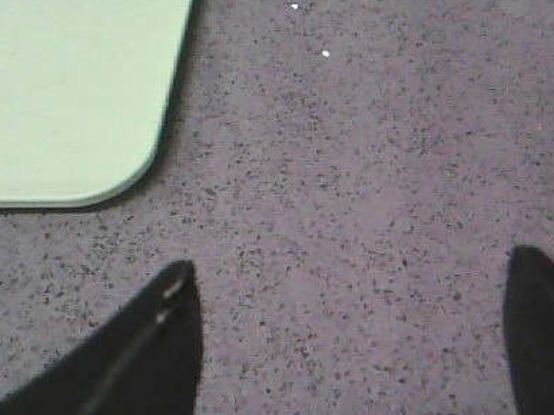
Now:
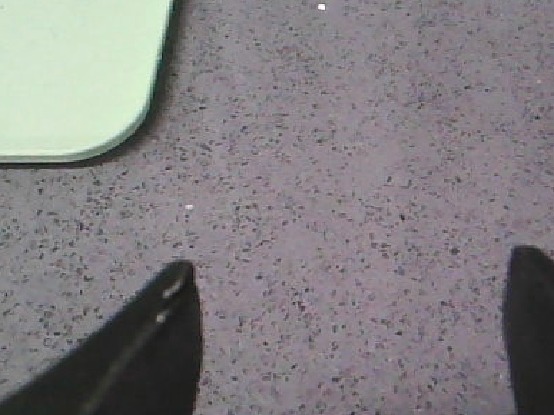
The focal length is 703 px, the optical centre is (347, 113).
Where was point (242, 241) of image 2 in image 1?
[246, 286]
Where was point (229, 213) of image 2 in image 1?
[233, 259]
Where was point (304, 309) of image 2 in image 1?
[306, 356]
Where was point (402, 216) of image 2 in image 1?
[405, 262]
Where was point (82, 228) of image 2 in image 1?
[88, 273]
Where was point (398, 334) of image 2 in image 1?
[401, 381]
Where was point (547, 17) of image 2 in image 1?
[546, 64]
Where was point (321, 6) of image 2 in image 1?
[325, 53]
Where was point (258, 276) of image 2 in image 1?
[261, 322]
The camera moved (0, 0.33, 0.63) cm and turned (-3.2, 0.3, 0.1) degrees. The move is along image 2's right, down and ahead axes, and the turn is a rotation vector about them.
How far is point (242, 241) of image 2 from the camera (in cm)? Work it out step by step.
Same point in image 1: (246, 286)
Lens distortion: small
With the camera's turn undone = (246, 286) rotated by (3.2, -0.3, -0.1) degrees = (244, 245)
Disparity in y = 245 - 241 = 4 px, too small to triangulate
Estimated depth ≈ 30.3 cm
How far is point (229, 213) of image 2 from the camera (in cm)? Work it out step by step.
Same point in image 1: (233, 259)
Lens distortion: small
With the camera's turn undone = (233, 259) rotated by (3.2, -0.3, -0.1) degrees = (231, 219)
Disparity in y = 219 - 213 = 6 px, too small to triangulate
Estimated depth ≈ 31.1 cm
